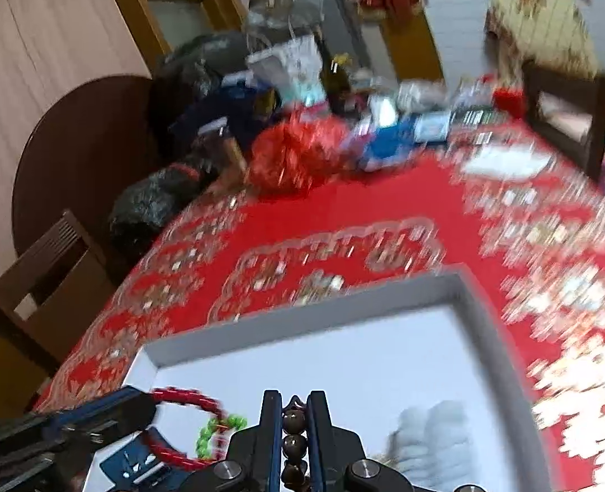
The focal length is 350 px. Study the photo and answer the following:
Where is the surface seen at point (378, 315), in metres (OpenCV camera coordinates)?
(0.070, 0.063, 0.308)

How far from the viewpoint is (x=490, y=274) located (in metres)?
0.312

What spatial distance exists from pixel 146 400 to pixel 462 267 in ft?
1.029

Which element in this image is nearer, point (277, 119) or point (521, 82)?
point (277, 119)

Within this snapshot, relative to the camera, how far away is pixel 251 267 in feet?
1.573

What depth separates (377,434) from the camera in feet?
0.686

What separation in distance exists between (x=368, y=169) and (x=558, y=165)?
1.196 feet

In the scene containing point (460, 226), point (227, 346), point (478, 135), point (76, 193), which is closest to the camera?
point (227, 346)

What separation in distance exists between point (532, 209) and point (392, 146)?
0.994 feet

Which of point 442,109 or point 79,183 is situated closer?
point 442,109

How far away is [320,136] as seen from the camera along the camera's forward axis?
0.686 meters

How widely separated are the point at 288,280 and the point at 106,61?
154.7cm

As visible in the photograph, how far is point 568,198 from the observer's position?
37.9 cm

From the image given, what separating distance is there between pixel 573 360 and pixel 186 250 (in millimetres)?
614

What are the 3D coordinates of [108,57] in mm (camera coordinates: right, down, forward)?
(-876, -949, 1279)

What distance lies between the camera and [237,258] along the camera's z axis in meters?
0.518

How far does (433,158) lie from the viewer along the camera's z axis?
2.055 ft

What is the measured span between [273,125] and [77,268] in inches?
26.71

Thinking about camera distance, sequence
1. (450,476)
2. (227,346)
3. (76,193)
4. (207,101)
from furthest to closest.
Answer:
(76,193)
(207,101)
(227,346)
(450,476)

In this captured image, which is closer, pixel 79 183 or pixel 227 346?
pixel 227 346

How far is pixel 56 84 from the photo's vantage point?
1004 millimetres

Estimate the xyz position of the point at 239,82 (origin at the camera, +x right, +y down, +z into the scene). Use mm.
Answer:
(-149, -414, 784)

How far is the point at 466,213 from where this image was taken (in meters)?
0.421
